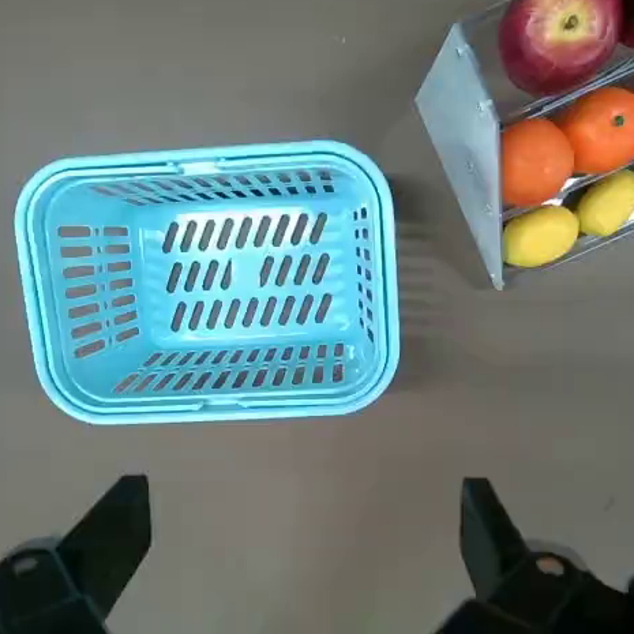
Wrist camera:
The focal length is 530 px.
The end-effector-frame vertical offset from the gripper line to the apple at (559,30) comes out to 211 mm up.
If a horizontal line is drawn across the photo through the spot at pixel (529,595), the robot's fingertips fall above it.
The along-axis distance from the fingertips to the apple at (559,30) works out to 219 mm.
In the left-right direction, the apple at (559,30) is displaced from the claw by 151 mm to the right.
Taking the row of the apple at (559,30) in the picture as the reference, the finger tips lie below it.
